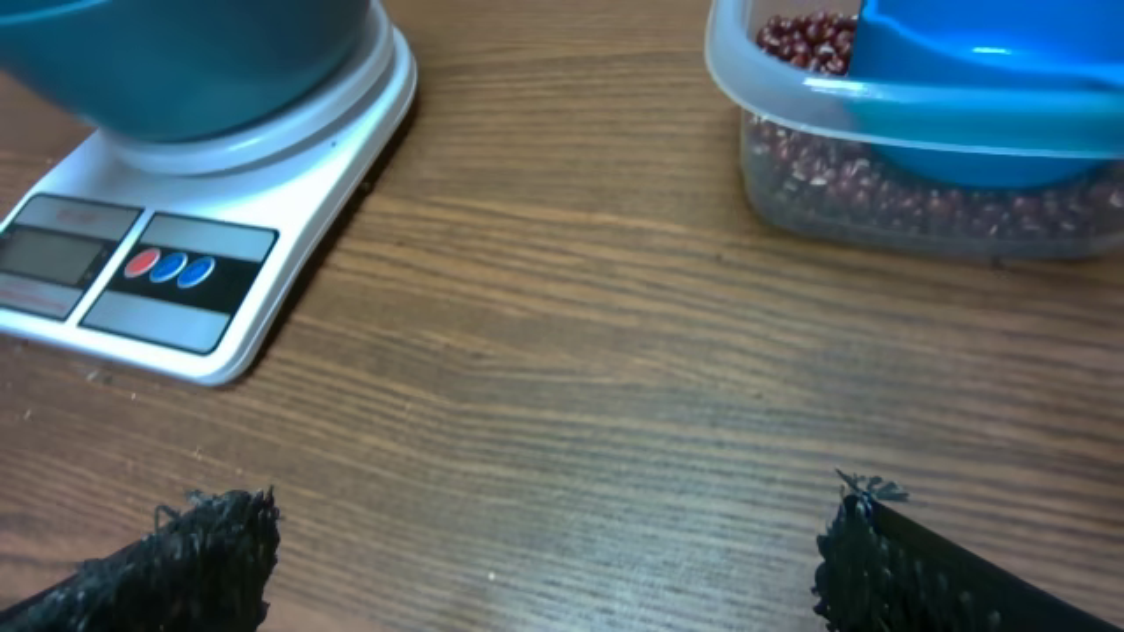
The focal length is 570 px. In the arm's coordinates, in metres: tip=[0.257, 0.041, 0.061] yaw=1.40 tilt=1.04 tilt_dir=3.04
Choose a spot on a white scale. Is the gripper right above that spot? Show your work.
White scale: at (162, 236)
Going straight down, the gripper lands at: (587, 592)
Gap right in the picture ≈ -0.172 m
Gap up in the picture ≈ 0.131 m
Picture right, in the arm's axes = (cos(yaw), sin(yaw)) = (cos(1.40), sin(1.40)) = (0.170, 0.985)
Picture up, in the arm's axes = (-sin(yaw), cos(yaw)) = (-0.985, 0.170)
Move = gap right * picture right + gap up * picture up = -0.172 * (0.170, 0.985) + 0.131 * (-0.985, 0.170) = (-0.158, -0.147) m
Target = tip + move = (0.257, 0.041) + (-0.158, -0.147) = (0.099, -0.106) m
Length of the move = sqrt((-0.158)^2 + (-0.147)^2) = 0.216 m
Lined up (within 0.02 m)? 0.216 >= 0.02, so no
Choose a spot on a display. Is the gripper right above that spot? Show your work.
Display: at (44, 255)
Going straight down, the gripper lands at: (587, 592)
Gap right in the picture ≈ -0.227 m
Gap up in the picture ≈ 0.128 m
Picture right, in the arm's axes = (cos(yaw), sin(yaw)) = (cos(1.40), sin(1.40)) = (0.170, 0.985)
Picture up, in the arm's axes = (-sin(yaw), cos(yaw)) = (-0.985, 0.170)
Move = gap right * picture right + gap up * picture up = -0.227 * (0.170, 0.985) + 0.128 * (-0.985, 0.170) = (-0.165, -0.202) m
Target = tip + move = (0.257, 0.041) + (-0.165, -0.202) = (0.092, -0.161) m
Length of the move = sqrt((-0.165)^2 + (-0.202)^2) = 0.261 m
Lined up (within 0.02 m)? 0.261 >= 0.02, so no
